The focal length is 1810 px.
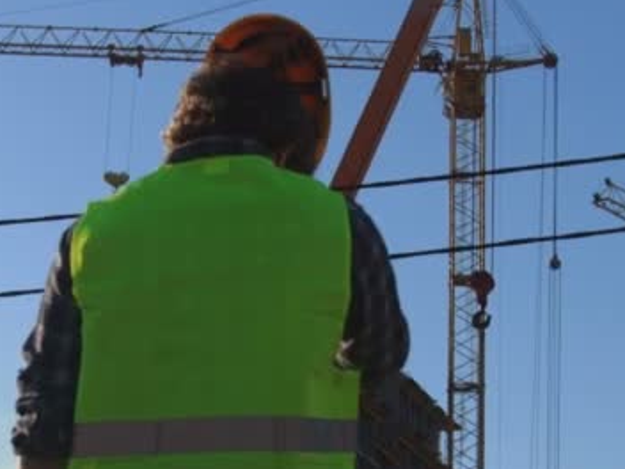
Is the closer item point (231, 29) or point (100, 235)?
point (100, 235)

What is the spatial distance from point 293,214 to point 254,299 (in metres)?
0.17

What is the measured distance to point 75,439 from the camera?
3.04m

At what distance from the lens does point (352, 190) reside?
1294 centimetres

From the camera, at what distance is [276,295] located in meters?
2.97

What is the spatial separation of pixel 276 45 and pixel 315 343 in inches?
35.0

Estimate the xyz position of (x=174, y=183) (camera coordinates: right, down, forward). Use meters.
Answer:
(-0.24, -0.09, 3.14)

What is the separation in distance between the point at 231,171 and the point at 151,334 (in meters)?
0.33

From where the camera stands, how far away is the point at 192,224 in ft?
9.95

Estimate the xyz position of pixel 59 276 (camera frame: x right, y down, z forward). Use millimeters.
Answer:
(-449, 74, 3207)

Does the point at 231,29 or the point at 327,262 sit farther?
the point at 231,29

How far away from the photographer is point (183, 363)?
296 centimetres

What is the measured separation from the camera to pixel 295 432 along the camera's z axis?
114 inches

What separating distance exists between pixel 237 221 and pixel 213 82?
0.35 m

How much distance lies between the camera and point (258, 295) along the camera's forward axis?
296 centimetres

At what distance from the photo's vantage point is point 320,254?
9.90ft

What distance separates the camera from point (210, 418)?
9.54ft

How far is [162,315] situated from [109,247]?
0.57ft

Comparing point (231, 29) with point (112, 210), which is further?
point (231, 29)

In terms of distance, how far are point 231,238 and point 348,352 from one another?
0.98 feet

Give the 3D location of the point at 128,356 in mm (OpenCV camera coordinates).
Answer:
(-305, 202, 2999)
